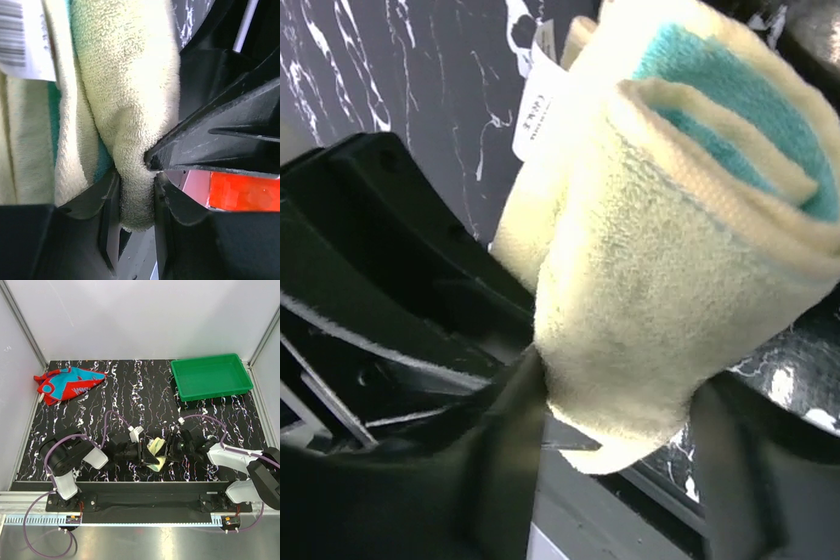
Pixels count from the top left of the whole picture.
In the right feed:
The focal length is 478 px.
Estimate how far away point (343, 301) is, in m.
0.132
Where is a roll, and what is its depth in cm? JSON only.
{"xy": [691, 266], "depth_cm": 9.1}
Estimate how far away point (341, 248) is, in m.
0.146
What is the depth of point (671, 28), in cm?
10.6
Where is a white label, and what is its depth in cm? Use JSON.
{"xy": [535, 113], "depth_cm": 17.6}
